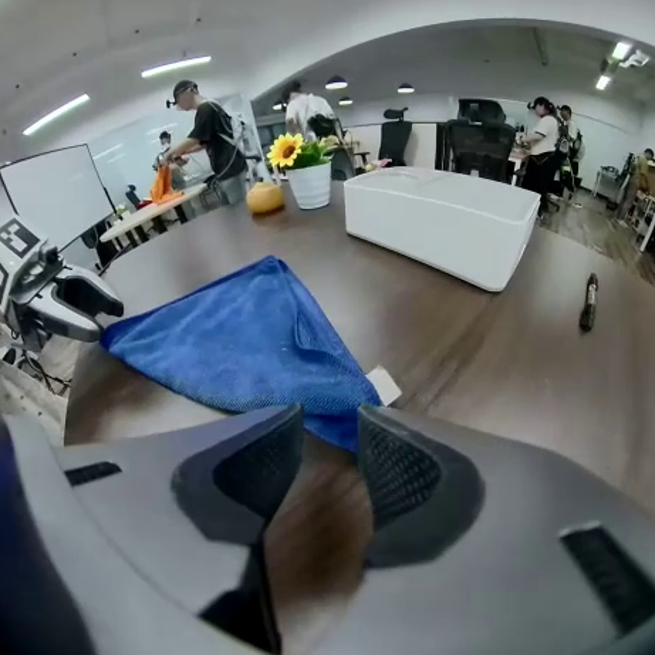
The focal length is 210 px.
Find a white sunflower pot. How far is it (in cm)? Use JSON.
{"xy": [310, 182], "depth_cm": 43.8}
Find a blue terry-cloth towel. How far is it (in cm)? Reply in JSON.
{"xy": [246, 341], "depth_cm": 19.4}
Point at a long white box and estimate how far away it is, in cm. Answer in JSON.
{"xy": [465, 226], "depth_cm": 19.7}
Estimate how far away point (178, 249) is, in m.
0.434
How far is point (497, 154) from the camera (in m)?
1.112
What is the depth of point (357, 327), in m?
0.202
